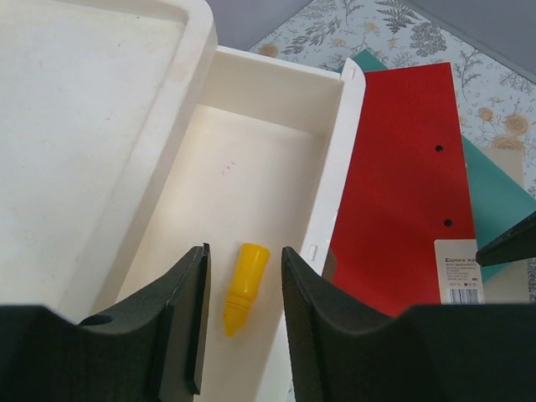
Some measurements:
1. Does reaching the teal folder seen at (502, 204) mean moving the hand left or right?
With respect to the fingers, the teal folder seen at (502, 204) is located on the right.
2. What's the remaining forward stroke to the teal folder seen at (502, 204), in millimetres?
In the gripper's forward direction, the gap from the tips to the teal folder seen at (502, 204) measures 170 mm.
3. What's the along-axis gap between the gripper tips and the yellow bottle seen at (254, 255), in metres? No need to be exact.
The approach depth from the fingertips to the yellow bottle seen at (254, 255) is about 0.05 m.
